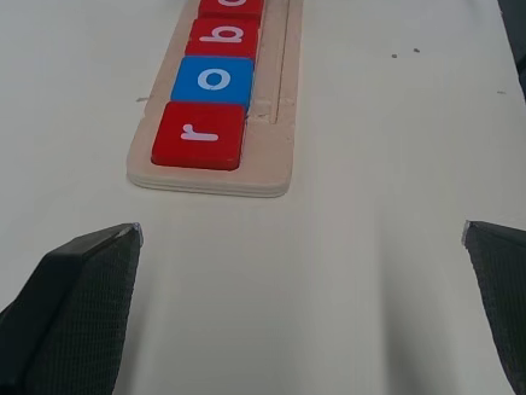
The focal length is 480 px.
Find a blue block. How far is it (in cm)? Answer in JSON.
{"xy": [208, 79], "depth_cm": 22.8}
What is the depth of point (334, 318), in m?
0.167
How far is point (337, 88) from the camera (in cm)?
24.4
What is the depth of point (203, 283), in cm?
17.4
